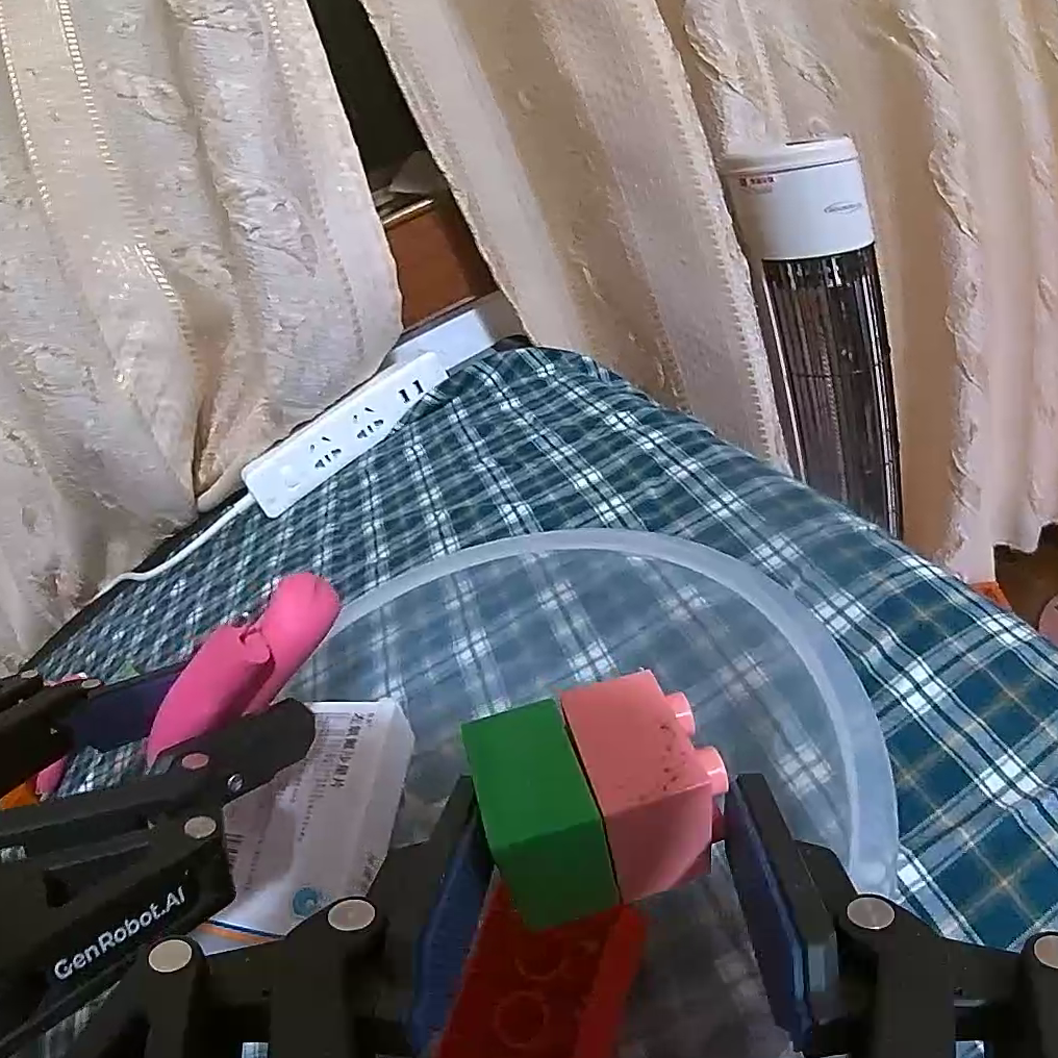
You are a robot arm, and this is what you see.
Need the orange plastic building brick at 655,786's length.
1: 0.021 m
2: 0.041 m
2
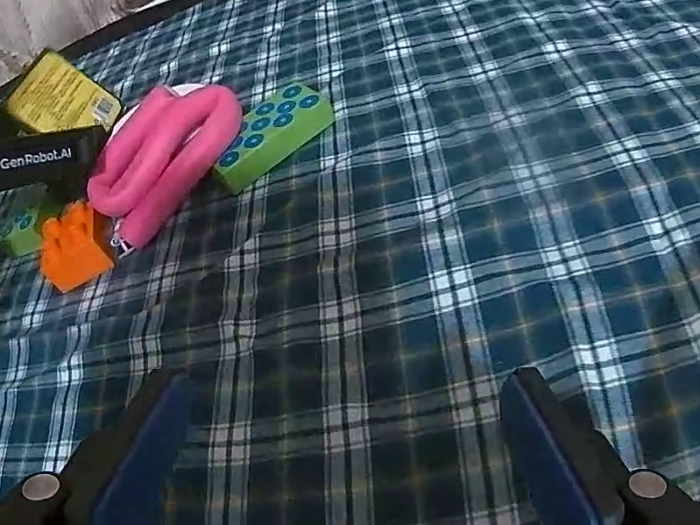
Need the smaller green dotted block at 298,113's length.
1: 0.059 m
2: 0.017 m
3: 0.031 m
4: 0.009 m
1
